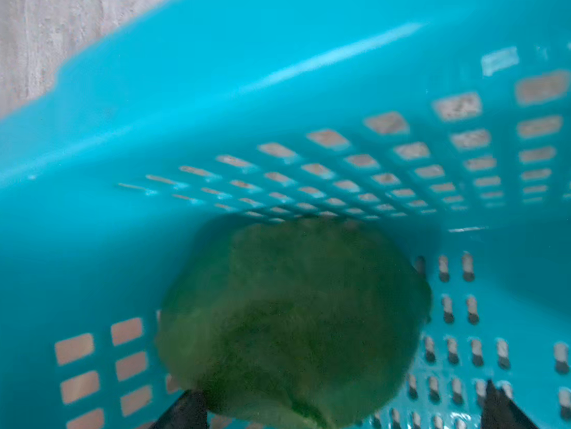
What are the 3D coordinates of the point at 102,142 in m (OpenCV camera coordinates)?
(-0.033, -0.013, 0.072)

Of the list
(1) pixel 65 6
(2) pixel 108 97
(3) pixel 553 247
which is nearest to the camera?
(2) pixel 108 97

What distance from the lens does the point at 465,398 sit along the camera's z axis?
0.13 m

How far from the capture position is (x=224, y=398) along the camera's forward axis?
0.11 metres

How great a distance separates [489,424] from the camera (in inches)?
3.23

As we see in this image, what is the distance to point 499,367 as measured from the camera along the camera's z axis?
0.12m

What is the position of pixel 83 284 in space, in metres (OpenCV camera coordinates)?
(-0.058, 0.019, 0.117)

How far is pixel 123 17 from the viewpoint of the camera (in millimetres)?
233

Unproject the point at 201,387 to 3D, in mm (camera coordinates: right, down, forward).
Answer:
(-23, 48, 112)

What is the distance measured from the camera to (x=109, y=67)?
0.07m

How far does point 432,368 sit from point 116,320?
11.7 centimetres

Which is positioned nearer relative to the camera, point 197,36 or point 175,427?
point 197,36

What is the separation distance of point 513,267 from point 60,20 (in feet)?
1.06

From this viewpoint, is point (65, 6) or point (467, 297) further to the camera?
point (65, 6)

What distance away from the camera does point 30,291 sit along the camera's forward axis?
0.357 ft

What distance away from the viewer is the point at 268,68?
50 millimetres

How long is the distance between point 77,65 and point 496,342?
14.8 centimetres

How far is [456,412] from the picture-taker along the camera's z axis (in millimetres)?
133

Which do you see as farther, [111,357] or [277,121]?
[111,357]

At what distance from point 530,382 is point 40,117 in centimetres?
16.3

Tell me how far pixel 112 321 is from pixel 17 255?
0.03 metres

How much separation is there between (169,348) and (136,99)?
0.08 metres

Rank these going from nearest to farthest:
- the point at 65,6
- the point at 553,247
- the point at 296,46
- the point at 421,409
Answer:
the point at 296,46
the point at 553,247
the point at 421,409
the point at 65,6
